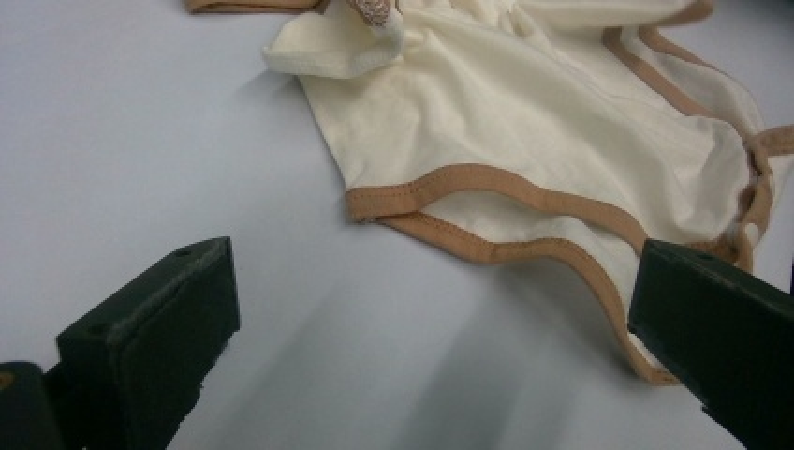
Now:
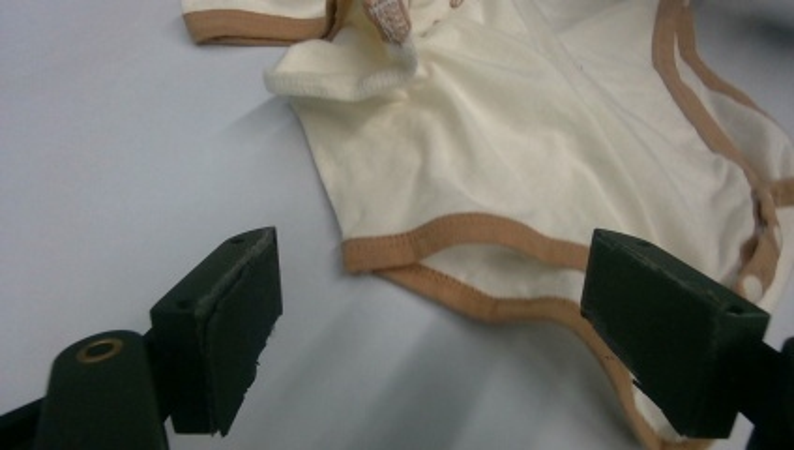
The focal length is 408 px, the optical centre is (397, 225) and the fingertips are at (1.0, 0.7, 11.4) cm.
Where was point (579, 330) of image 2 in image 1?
[574, 264]
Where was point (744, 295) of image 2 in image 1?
[746, 239]
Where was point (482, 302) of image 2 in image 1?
[481, 247]
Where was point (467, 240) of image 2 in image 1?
[466, 189]
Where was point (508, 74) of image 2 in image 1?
[501, 36]
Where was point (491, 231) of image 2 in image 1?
[489, 180]
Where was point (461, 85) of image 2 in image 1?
[456, 49]
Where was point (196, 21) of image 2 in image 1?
out of view
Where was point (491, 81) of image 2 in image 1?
[485, 43]
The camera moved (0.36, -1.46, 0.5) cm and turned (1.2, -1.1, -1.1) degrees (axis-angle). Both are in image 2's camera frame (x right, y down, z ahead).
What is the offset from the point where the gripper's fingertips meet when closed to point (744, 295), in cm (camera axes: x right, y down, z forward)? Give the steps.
Match in image 1: (746, 239)
Lens distortion: small
Without the rotation = (746, 239) rotated by (-1.2, 1.1, 1.1) degrees = (760, 255)
Shift in y = 255 − 295 = -40 px
Pixels from centre = 255 − 225 = 30 px
Depth = (focal length × move down − pixels from centre × move ahead) / shift = (408 × (-1.46) − 30 × 0.5) / (-40) = (-595.68 − 15) / (-40) = -610.68 / (-40) = 15.3 cm
Right of the camera ≈ 13.2 cm
Down from the camera ≈ 2.7 cm
Offset = (right, down, depth) − fingertips = (13.2, 2.7, 15.3) − (1.0, 0.7, 11.4) = (12.2, 2.0, 3.9) cm
Between the fingers? no
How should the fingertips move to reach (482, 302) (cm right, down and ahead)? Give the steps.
Match in image 1: (481, 247)
Lens distortion: small
Without the rotation = (481, 247) rotated by (-1.2, 1.1, 1.1) degrees = (489, 257)
Shift in y = 257 − 302 = -45 px
Pixels from centre = 257 − 225 = 32 px
Depth = (focal length × move down − pixels from centre × move ahead) / shift = (408 × (-1.46) − 32 × 0.5) / (-45) = (-595.68 − 16) / (-45) = -611.68 / (-45) = 13.6 cm
Right of the camera = (x − centre x) × depth / focal length = (482 − 397) × 13.6 / 408 = 2.8 cm
Down from the camera = (y − centre y) × depth / focal length = (302 − 225) × 13.6 / 408 = 2.6 cm
Offset = (right, down, depth) − fingertips = (2.8, 2.6, 13.6) − (1.0, 0.7, 11.4) = (1.8, 1.9, 2.2) cm
Between the fingers? no
